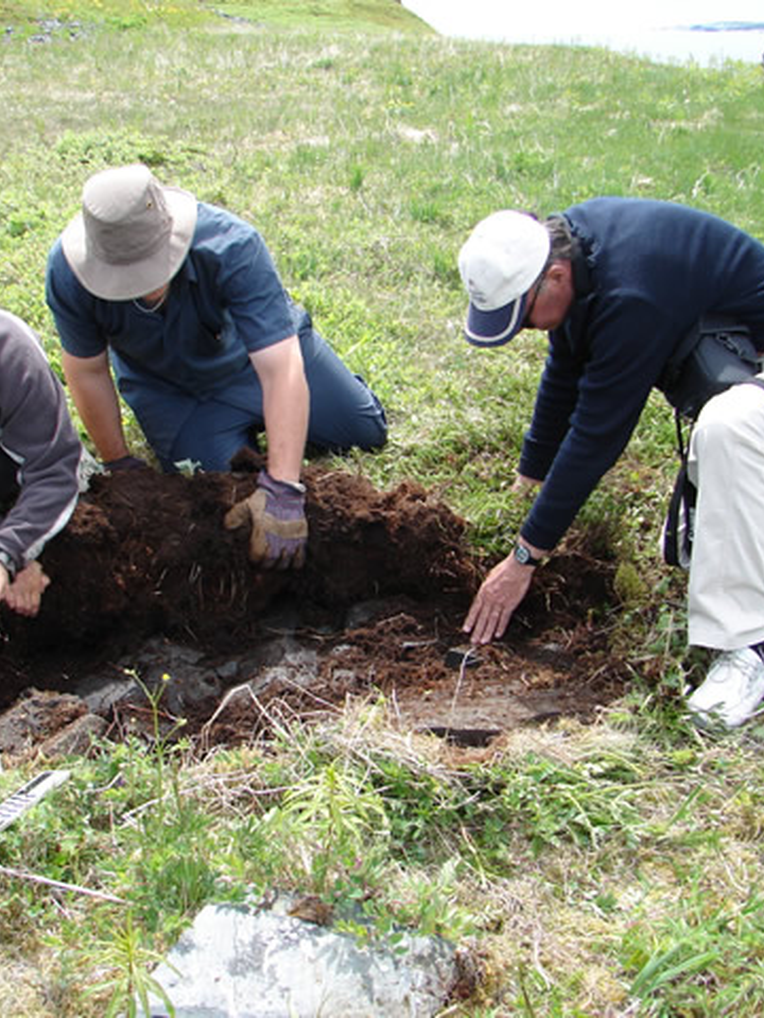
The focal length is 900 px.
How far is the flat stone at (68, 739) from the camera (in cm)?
264.6
